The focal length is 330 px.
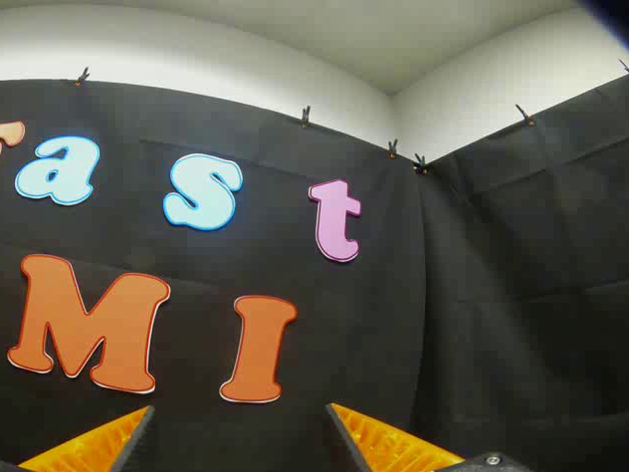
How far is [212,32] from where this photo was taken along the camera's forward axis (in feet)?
4.599

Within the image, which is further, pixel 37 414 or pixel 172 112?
pixel 172 112

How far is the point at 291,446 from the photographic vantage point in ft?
2.021

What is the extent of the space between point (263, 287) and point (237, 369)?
0.220 meters

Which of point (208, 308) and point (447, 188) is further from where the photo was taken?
point (447, 188)

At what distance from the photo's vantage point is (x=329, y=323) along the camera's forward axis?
772mm

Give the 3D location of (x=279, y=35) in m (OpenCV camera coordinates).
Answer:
(-0.119, -1.374, 1.583)

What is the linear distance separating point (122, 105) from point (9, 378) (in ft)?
2.786

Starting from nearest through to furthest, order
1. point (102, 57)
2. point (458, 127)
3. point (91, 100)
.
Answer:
point (91, 100) → point (102, 57) → point (458, 127)

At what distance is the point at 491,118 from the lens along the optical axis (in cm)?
127.5

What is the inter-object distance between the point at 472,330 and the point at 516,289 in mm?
178

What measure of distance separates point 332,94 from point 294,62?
306 mm

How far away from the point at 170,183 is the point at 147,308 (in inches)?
13.41

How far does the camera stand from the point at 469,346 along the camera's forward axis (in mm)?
776

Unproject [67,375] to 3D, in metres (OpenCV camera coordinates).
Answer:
(-0.467, 0.303, 0.438)

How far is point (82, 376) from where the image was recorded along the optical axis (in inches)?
17.98

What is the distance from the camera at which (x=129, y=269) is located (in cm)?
58.4

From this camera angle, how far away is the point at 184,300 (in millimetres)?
617

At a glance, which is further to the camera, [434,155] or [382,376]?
[434,155]

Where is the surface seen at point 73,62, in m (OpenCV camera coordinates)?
(-0.974, -0.957, 0.951)

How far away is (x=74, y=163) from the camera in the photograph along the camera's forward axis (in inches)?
23.90

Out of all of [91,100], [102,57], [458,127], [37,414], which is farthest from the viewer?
[458,127]

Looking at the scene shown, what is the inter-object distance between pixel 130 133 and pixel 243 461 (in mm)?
966
